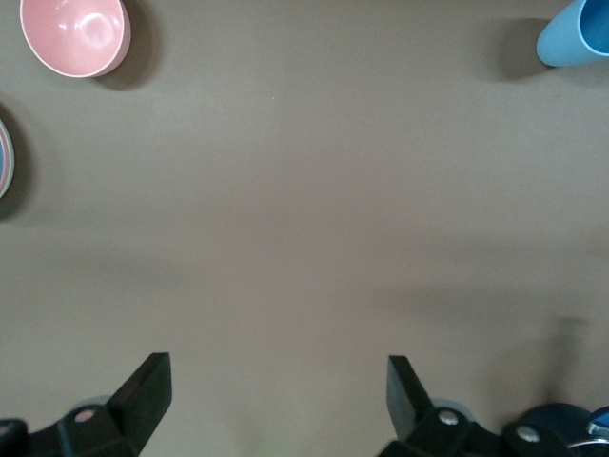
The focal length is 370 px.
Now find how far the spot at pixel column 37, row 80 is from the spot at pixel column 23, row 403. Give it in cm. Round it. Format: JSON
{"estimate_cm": 56}

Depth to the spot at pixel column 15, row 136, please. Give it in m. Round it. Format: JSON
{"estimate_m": 0.56}

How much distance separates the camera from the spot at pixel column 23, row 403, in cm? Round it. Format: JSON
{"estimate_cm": 66}

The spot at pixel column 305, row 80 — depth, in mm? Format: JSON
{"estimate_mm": 513}

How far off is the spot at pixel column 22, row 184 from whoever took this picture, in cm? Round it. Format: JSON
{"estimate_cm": 57}

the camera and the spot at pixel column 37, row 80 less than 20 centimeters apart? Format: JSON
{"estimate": false}

